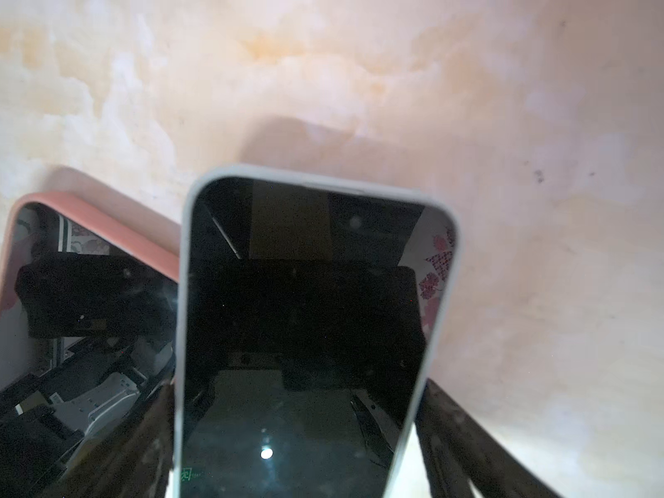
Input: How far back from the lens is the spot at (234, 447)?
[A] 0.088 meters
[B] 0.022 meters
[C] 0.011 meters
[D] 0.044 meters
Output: A
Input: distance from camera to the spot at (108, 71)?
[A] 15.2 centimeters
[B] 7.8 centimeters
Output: B
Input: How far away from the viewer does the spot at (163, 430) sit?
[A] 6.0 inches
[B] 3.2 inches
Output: B
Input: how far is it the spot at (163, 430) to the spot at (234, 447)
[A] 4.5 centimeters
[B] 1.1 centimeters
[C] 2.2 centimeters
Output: C
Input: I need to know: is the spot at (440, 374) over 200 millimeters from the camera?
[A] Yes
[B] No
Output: B
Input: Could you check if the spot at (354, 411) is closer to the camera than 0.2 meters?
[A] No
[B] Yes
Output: B
